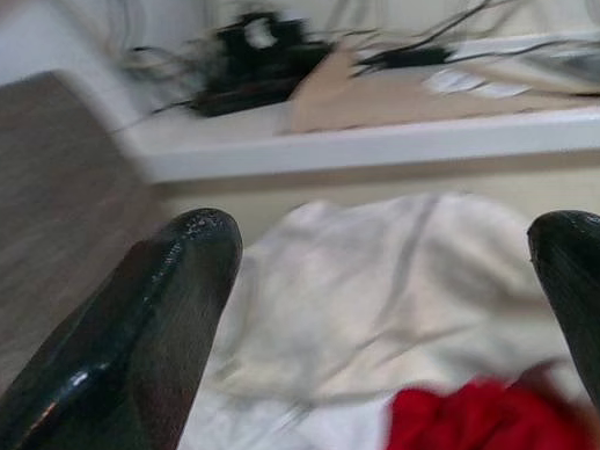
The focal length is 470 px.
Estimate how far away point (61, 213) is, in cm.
38.2
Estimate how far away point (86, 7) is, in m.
0.565
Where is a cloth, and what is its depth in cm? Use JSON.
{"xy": [491, 421], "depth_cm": 33.3}
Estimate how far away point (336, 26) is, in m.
0.970
